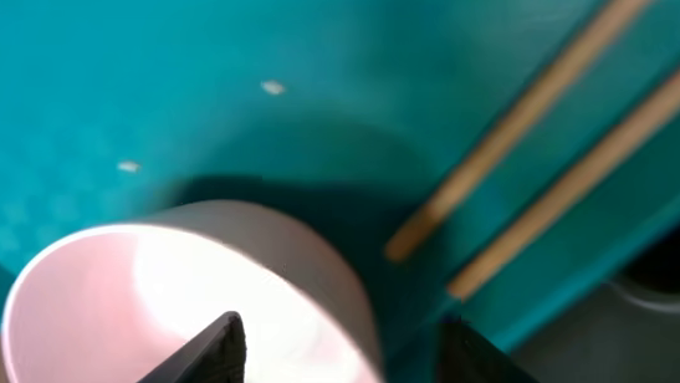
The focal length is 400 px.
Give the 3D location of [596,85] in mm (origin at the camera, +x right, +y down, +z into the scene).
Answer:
(69, -29, 107)

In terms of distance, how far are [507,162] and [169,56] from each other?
0.364 ft

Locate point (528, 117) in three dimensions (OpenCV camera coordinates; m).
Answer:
(0.053, -0.021, 0.113)

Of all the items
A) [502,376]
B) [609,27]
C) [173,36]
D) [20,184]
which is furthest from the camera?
[20,184]

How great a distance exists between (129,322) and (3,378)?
0.122 m

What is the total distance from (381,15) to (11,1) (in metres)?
0.125

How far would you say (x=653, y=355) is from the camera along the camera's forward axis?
5.15 inches

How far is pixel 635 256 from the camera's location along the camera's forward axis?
0.121 metres

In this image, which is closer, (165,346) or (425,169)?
(425,169)

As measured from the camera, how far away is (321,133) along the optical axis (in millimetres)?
128

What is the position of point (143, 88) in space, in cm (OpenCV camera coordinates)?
(-6.6, -3.5, 13.5)

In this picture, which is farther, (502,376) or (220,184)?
(220,184)

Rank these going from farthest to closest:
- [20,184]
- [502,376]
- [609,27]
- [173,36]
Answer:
[20,184] → [173,36] → [609,27] → [502,376]

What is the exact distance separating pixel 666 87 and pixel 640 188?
27 millimetres

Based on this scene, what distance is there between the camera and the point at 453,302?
0.139m

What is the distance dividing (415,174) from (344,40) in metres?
0.046

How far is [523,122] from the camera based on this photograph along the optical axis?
114mm

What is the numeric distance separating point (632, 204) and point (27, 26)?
197 mm

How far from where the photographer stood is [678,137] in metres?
0.104

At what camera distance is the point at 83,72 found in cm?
13.7

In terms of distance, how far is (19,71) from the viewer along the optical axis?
0.142m

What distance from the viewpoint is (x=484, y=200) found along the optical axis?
0.124 meters

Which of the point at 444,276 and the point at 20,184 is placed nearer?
the point at 444,276
